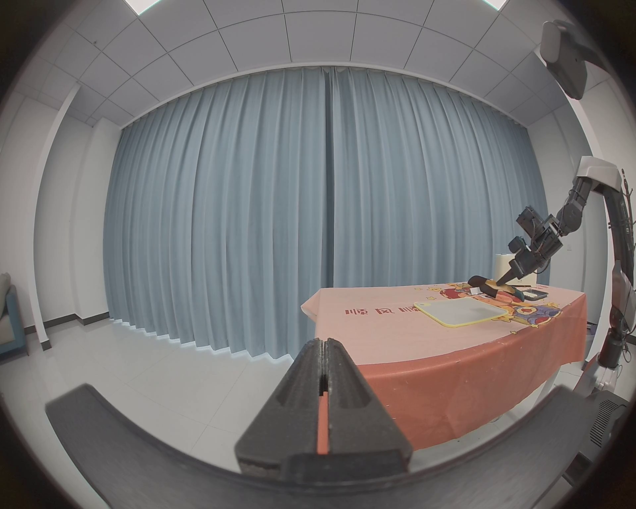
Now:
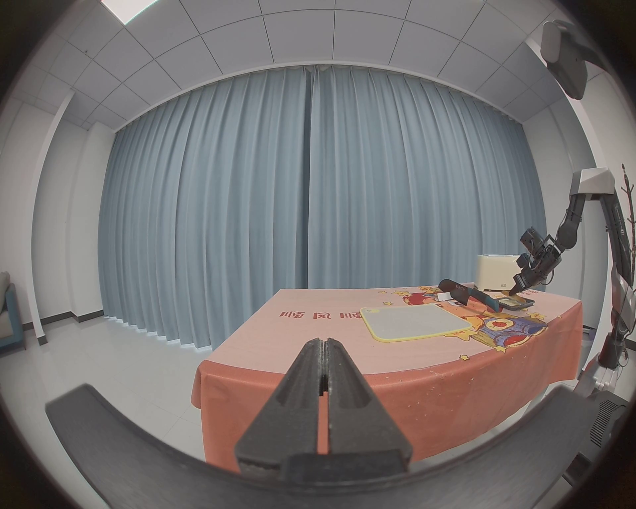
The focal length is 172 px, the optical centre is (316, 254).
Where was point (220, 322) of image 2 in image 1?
[239, 323]
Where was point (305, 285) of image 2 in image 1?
[330, 284]
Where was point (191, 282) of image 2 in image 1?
[209, 283]
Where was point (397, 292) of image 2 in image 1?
[431, 289]
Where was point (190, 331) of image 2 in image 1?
[207, 333]
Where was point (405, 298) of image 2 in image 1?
[442, 293]
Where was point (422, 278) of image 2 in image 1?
[440, 276]
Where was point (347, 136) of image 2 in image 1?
[368, 138]
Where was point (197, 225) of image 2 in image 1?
[216, 224]
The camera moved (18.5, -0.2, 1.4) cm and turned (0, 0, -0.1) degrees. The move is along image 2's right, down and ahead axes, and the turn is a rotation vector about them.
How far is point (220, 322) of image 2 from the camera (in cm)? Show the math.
Same point in image 1: (239, 323)
Lens distortion: too large to triangulate
Estimated depth ≈ 134.3 cm
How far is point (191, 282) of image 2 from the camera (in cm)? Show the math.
Same point in image 1: (209, 283)
Lens distortion: too large to triangulate
Estimated depth ≈ 130.7 cm
